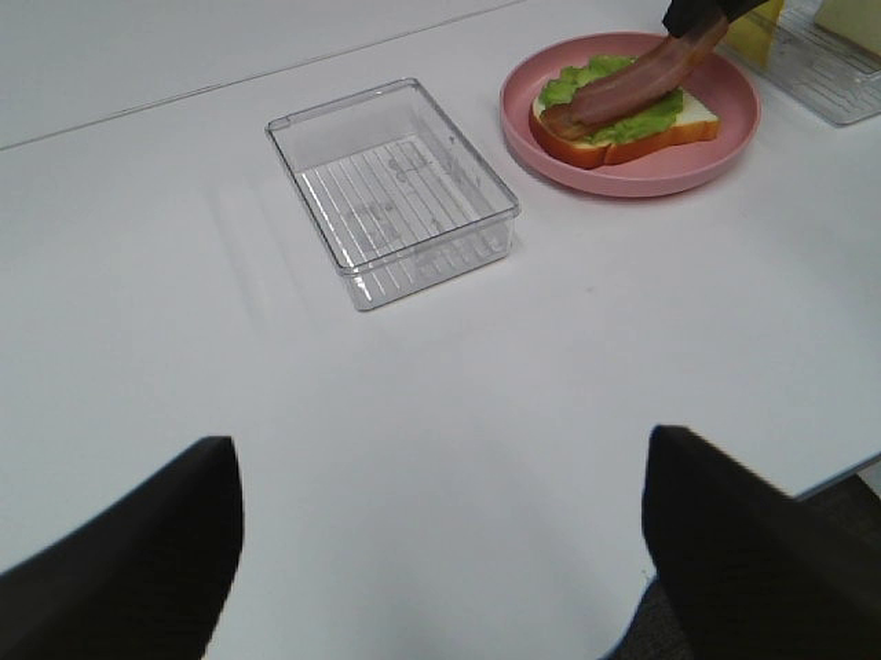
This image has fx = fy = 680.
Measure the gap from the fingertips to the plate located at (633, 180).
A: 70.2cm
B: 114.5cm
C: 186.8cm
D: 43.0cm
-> D
